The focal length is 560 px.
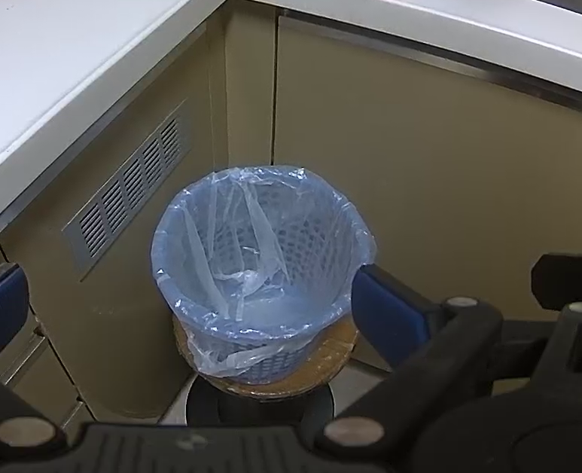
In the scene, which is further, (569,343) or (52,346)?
(52,346)

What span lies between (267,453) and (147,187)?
1.920 ft

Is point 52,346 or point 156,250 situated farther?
point 156,250

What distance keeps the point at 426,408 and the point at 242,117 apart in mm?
718

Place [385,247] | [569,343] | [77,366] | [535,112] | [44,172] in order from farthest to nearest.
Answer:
[385,247]
[77,366]
[535,112]
[44,172]
[569,343]

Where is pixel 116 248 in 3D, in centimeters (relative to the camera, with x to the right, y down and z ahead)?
(-19.3, 1.6, 60.4)

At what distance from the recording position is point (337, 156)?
73.4cm

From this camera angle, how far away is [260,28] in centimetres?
63.7

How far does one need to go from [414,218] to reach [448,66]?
0.239 metres

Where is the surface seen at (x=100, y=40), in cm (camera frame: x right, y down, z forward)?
(-17.0, -17.5, 46.0)

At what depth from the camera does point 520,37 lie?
500mm

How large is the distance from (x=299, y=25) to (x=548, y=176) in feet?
1.136

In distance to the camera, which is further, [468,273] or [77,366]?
[468,273]

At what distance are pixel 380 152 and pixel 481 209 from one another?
152 mm

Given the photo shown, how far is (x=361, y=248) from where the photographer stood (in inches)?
24.83

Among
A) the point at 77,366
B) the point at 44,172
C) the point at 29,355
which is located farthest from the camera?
the point at 77,366

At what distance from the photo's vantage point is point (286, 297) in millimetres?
795

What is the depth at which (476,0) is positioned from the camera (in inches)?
21.39

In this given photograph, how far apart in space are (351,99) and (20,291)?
575 millimetres

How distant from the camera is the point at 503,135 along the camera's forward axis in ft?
1.975

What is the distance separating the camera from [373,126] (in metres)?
0.673

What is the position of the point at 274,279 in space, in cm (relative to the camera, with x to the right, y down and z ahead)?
(-2.3, 6.0, 79.3)

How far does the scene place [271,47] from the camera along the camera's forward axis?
2.139ft
